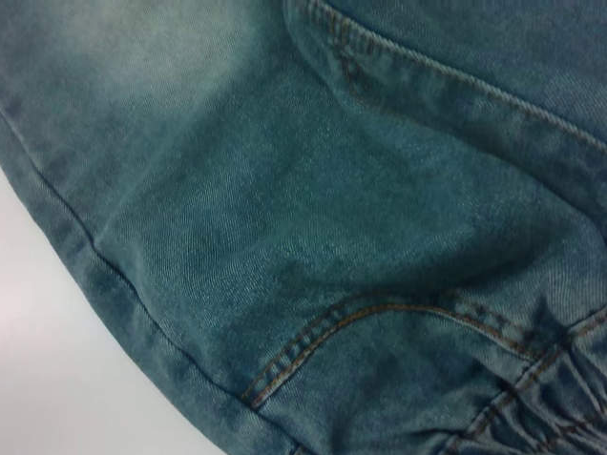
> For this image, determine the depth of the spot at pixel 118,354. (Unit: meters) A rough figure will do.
About 0.26 m.
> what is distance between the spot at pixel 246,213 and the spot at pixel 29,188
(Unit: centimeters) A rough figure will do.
About 13 cm apart.
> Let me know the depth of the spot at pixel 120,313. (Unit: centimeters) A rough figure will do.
Approximately 26 cm.
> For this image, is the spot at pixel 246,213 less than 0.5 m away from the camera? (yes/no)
yes
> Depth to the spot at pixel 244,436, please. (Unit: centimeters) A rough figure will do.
The spot at pixel 244,436 sits about 22 cm away.
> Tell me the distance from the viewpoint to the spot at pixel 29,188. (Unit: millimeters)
The depth is 297 mm.
